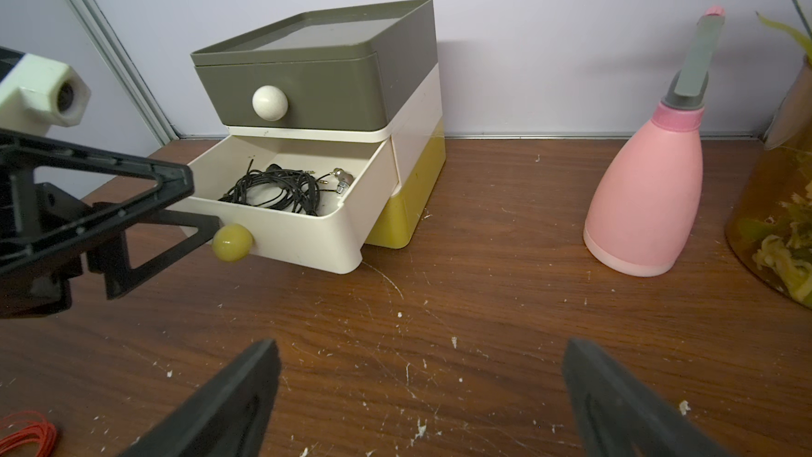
> Suppose this photo were printed on window glass so it reads correctly from indoors. Seen from indoors, is the potted plant at pixel [774, 195] to the right or left of the pink bottle at pixel [645, 202]?
right
> Suppose a gust pushed the pink bottle at pixel [645, 202] rightward in the camera's view. Would that bring it nearer to the potted plant at pixel [774, 195] side to side?
yes
